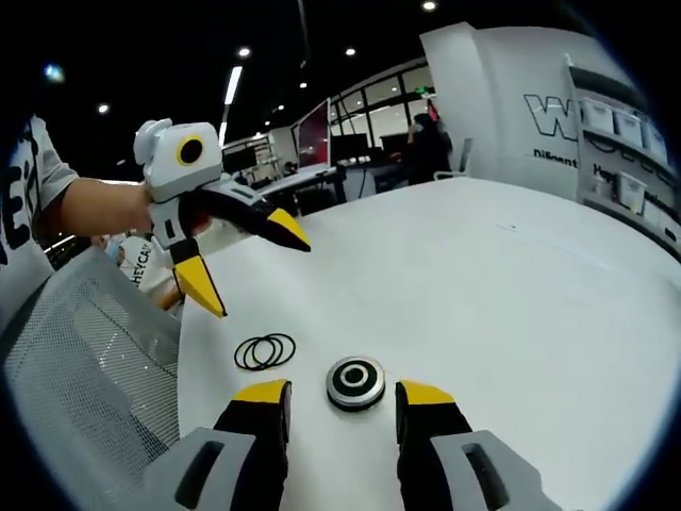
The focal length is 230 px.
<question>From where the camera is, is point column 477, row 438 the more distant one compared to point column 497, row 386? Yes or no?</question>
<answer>no</answer>
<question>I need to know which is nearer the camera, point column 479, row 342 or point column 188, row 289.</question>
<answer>point column 188, row 289</answer>
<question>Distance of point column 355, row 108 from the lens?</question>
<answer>3.675 metres</answer>
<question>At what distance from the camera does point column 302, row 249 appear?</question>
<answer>0.193 metres</answer>
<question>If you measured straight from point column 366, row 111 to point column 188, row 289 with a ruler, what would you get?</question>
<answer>4.615 metres</answer>
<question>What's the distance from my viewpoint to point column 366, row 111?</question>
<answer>3.530 metres</answer>
